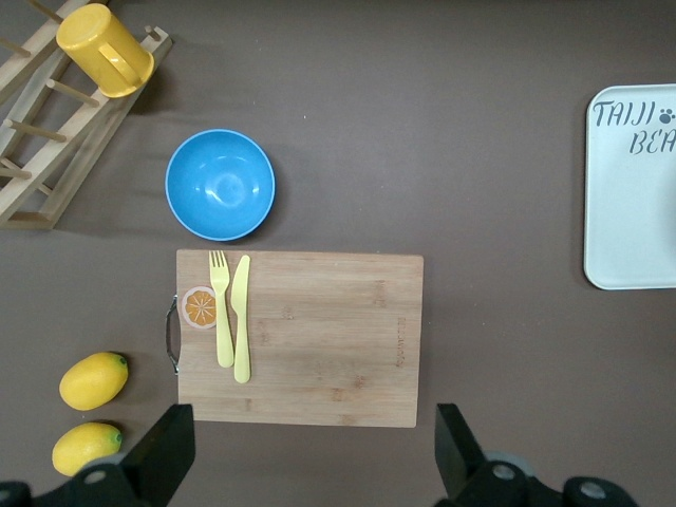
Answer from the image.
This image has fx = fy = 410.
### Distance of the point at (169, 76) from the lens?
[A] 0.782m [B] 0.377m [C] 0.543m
[C] 0.543m

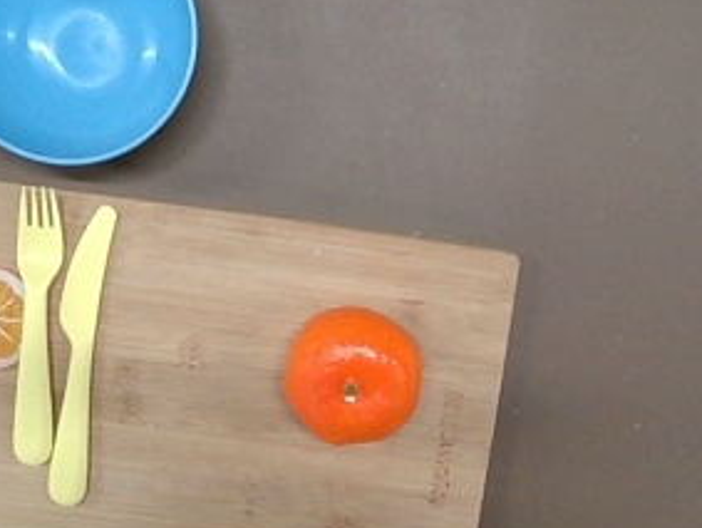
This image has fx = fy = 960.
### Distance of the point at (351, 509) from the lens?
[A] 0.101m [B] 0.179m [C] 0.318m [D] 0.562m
[D] 0.562m

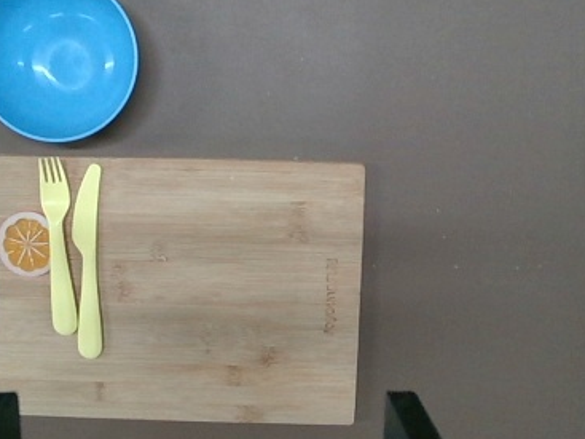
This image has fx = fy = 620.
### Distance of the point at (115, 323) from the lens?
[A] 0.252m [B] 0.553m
[B] 0.553m

